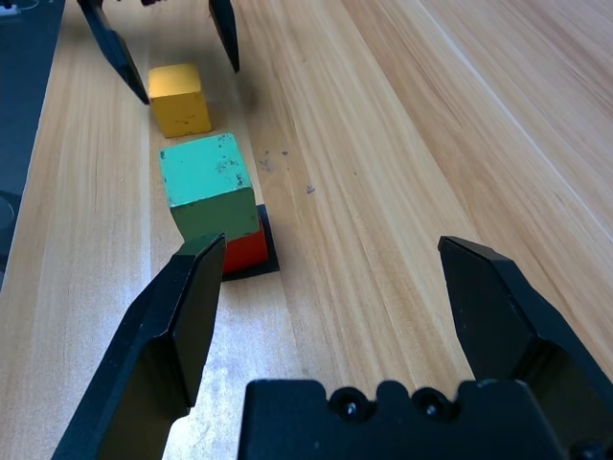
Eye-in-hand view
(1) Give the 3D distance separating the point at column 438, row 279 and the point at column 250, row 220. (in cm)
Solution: Roughly 12.0 cm in a straight line.
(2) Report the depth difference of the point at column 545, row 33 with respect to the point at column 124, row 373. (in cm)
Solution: Close to 30.9 cm.
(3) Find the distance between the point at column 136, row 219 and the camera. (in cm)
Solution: The depth is 24.9 cm.
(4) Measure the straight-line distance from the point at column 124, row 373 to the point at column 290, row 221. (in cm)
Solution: 19.1 cm
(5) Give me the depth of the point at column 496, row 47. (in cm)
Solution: About 36.7 cm.
